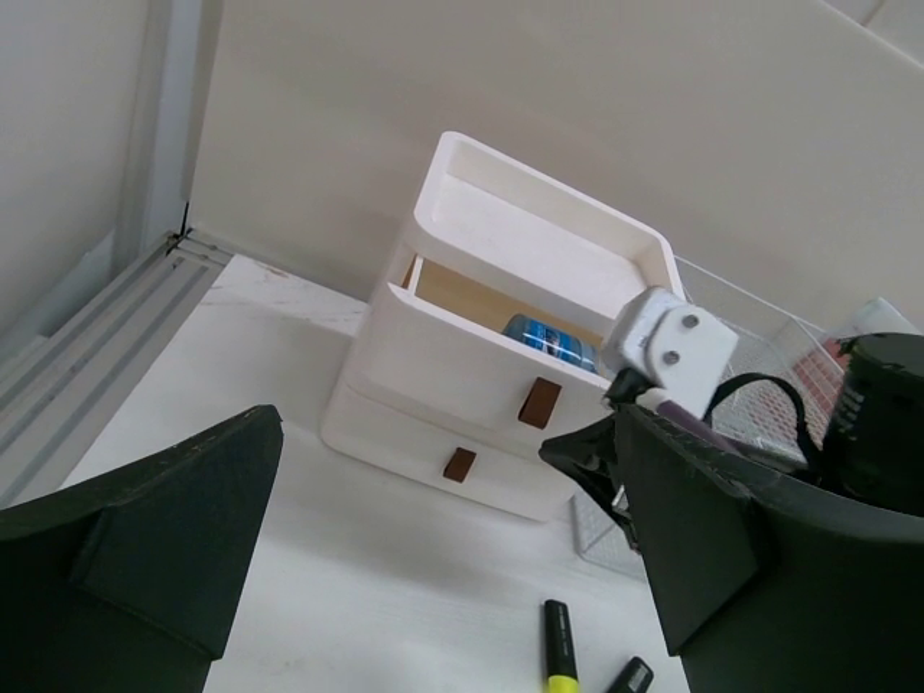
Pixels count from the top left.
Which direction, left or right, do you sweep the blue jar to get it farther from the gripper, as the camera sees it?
right
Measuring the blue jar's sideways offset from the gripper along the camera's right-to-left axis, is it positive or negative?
negative
